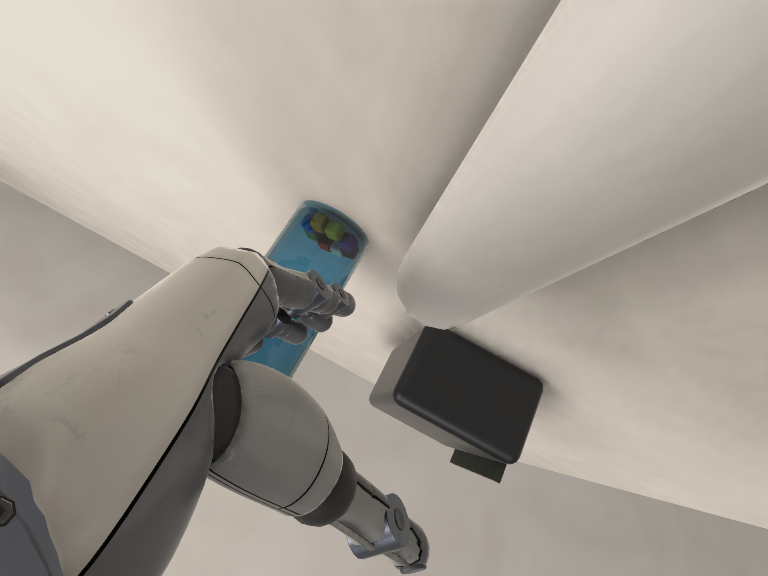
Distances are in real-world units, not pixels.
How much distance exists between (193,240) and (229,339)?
49.5 cm

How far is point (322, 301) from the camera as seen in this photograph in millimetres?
181

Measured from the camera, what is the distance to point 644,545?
1481 millimetres

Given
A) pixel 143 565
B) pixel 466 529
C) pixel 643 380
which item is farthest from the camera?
pixel 466 529

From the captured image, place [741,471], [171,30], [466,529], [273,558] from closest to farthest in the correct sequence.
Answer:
[171,30] → [741,471] → [273,558] → [466,529]

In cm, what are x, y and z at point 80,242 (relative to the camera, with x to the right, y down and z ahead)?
(-111.9, -16.8, 147.2)

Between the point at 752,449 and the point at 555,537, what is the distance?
1453mm

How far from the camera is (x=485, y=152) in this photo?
0.098 meters

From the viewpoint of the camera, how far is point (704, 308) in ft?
0.568

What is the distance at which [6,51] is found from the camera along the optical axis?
287mm

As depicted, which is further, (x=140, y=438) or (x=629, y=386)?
(x=629, y=386)

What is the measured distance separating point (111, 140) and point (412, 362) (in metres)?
0.322

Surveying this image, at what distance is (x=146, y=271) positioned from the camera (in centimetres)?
148.0

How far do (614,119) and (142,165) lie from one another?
406 mm

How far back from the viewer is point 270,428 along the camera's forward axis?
0.306 ft

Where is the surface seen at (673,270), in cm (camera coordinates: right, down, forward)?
(11.8, -0.7, 16.2)

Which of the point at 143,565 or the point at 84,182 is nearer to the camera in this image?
the point at 143,565

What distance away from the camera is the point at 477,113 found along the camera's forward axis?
141 millimetres

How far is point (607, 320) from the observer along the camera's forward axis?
0.219 m

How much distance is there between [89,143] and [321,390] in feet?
3.911

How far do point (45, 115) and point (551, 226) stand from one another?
1.559ft

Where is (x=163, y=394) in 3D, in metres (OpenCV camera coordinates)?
(-0.042, 0.020, 0.075)

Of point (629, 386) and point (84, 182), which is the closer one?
point (629, 386)
